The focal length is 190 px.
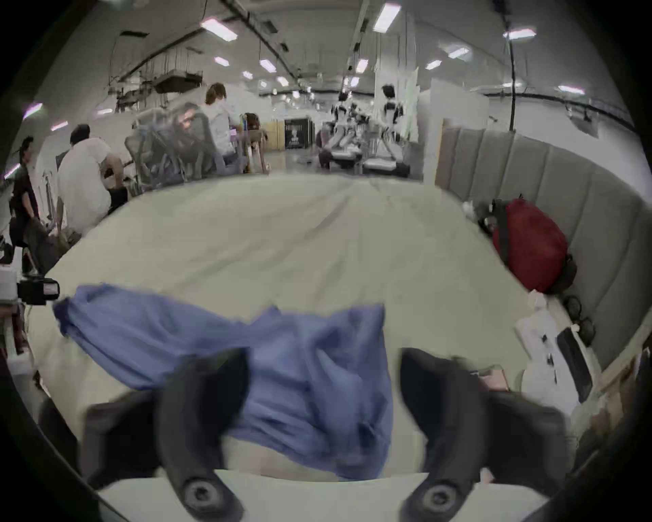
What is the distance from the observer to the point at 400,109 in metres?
2.090

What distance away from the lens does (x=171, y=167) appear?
1333 mm

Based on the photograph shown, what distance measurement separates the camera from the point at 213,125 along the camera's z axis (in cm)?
116.6

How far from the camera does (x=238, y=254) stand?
359mm

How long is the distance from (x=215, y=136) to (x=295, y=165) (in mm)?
3035

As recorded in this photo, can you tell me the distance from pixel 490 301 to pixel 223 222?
646 millimetres

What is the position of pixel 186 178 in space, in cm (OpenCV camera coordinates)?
(-108.9, -64.4, 116.1)

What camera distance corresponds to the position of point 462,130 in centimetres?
57.5

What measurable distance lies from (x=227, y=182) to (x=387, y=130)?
8.271 ft

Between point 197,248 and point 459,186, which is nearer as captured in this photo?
point 197,248

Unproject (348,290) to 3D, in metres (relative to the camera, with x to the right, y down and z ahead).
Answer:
(0.035, 0.045, 0.296)

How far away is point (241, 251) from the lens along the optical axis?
366 mm

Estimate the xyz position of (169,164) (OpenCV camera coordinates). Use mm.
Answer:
(-1497, -919, 1292)

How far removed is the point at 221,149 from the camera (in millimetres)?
1297

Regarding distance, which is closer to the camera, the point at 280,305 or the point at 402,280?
the point at 280,305

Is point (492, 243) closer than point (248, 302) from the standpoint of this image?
No

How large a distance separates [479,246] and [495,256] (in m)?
0.056

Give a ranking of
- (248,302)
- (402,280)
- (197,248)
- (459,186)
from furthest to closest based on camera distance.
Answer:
(459,186), (197,248), (402,280), (248,302)

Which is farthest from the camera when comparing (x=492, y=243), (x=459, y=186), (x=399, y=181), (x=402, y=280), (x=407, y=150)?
(x=407, y=150)

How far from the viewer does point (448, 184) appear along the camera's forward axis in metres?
0.765

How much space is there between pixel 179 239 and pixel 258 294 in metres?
0.320

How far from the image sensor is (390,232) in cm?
44.7

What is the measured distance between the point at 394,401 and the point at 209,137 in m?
1.602
